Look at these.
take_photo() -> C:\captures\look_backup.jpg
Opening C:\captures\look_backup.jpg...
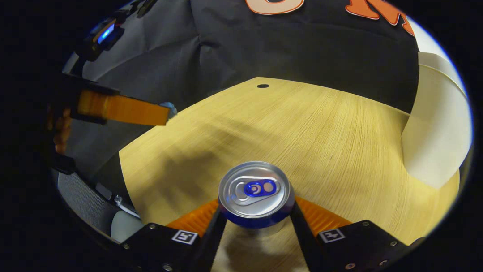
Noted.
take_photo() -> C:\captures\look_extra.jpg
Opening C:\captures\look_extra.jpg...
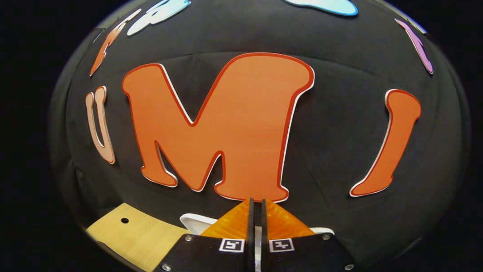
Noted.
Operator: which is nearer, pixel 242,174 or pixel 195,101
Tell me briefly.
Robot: Looks like pixel 195,101.
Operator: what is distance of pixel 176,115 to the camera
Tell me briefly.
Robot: Its depth is about 8.2 inches.
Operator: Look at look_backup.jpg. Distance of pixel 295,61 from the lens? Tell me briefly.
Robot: It's roughly 19.7 inches from the lens.
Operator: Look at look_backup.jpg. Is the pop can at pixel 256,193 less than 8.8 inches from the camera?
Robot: yep
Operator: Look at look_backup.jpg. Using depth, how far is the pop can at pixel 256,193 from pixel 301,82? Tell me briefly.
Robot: They're about 24.9 inches apart.
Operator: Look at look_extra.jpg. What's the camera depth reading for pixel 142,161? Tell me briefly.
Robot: Roughly 10.6 inches.
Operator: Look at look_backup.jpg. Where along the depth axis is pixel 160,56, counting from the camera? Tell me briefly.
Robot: Depth: 21.6 inches.
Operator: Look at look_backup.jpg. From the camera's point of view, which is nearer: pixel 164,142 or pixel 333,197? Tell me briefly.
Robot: Going with pixel 333,197.
